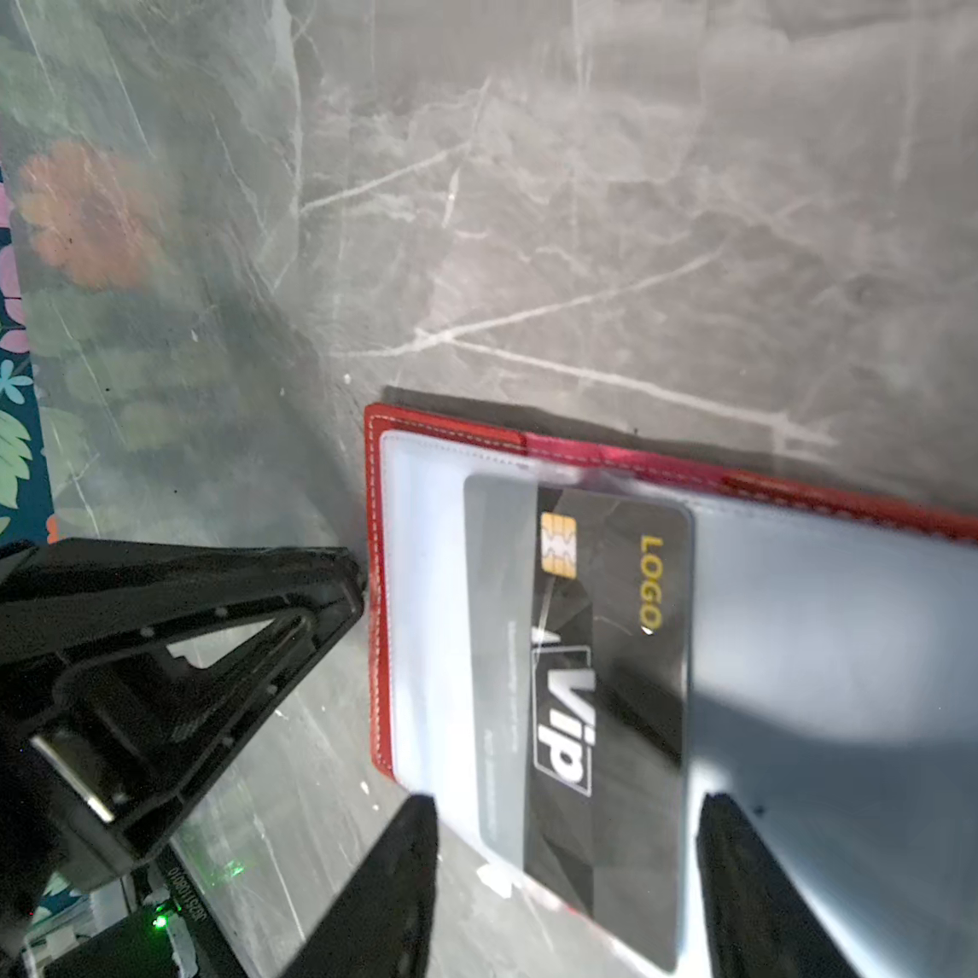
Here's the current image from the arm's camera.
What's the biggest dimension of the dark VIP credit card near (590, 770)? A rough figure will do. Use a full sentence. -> From one end to the other, the dark VIP credit card near (590, 770) is roughly 90mm.
